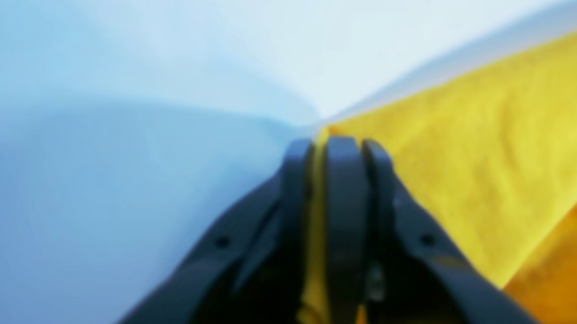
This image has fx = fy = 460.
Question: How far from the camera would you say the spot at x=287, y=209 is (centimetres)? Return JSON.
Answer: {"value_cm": 9.1}

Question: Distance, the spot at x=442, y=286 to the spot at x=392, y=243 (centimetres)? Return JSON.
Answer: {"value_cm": 1.7}

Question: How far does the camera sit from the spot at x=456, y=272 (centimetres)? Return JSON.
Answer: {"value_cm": 7.3}

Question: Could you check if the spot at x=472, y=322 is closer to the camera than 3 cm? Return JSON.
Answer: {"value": false}

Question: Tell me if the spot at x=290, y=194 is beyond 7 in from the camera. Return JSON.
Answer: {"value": false}

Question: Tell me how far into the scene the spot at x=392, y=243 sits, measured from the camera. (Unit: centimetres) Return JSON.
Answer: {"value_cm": 8.6}

